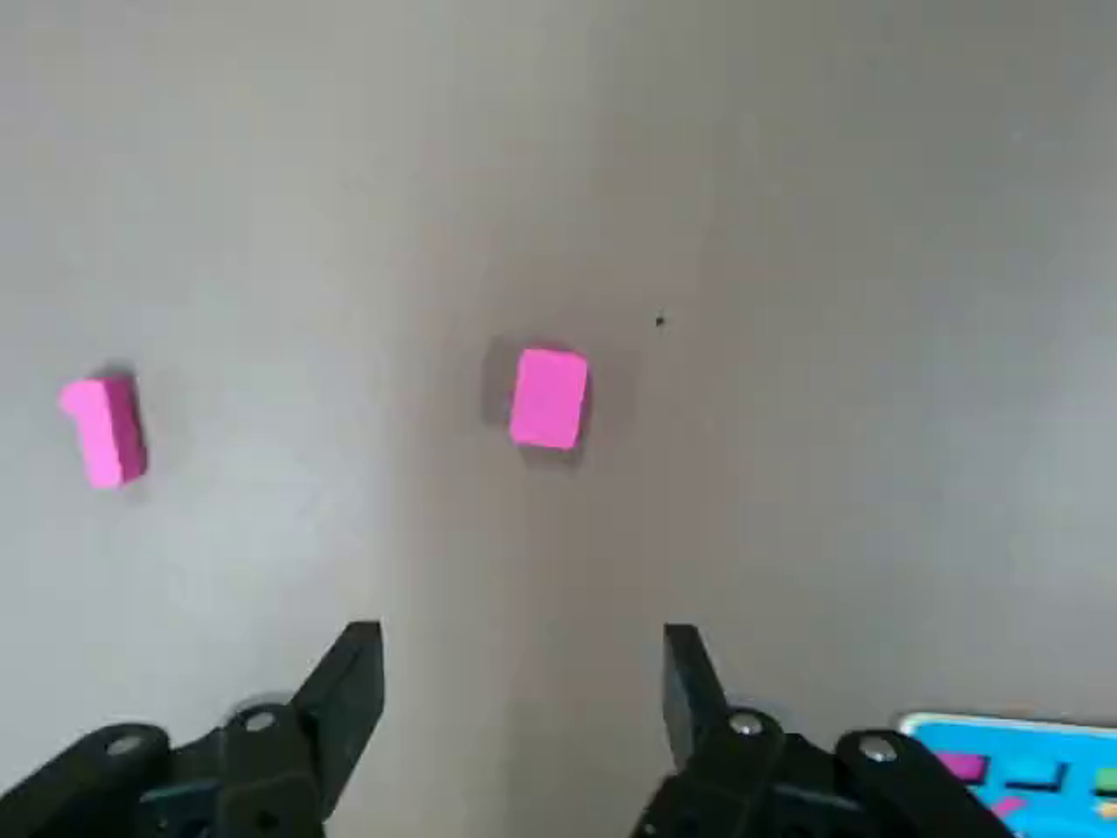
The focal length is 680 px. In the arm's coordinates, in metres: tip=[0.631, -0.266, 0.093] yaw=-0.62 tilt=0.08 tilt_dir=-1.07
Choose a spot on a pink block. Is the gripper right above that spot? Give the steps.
Pink block: pixel (552, 379)
Going straight down, the gripper lands at: (525, 524)
Gap right in the image ≈ 0.010 m
Gap up in the image ≈ 0.054 m
Image right, in the arm's axes = (cos(yaw), sin(yaw)) = (cos(-0.62), sin(-0.62)) = (0.814, -0.581)
Image up, in the arm's axes = (-sin(yaw), cos(yaw)) = (0.581, 0.814)
Move = gap right × image right + gap up × image up = 0.010 × (0.814, -0.581) + 0.054 × (0.581, 0.814) = (0.040, 0.038) m
New position = tip + move = (0.631, -0.266) + (0.040, 0.038) = (0.671, -0.228) m
Length of the move = √(0.040² + 0.038²) = 0.055 m
Lined up (within 0.02 m)? 0.055 ≥ 0.02, so no
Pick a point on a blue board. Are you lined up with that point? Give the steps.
Blue board: pixel (1044, 776)
Going straight down, the gripper lands at: (525, 524)
Gap right in the image ≈ 0.210 m
Gap up in the image ≈ -0.109 m
Image right, in the arm's axes = (cos(yaw), sin(yaw)) = (cos(-0.62), sin(-0.62)) = (0.814, -0.581)
Image up, in the arm's axes = (-sin(yaw), cos(yaw)) = (0.581, 0.814)
Move = gap right × image right + gap up × image up = 0.210 × (0.814, -0.581) + (-0.109) × (0.581, 0.814) = (0.108, -0.211) m
New position = tip + move = (0.631, -0.266) + (0.108, -0.211) = (0.739, -0.477) m
Length of the move = √(0.108² + (-0.211)²) = 0.237 m
Lined up (within 0.02 m)? 0.237 ≥ 0.02, so no
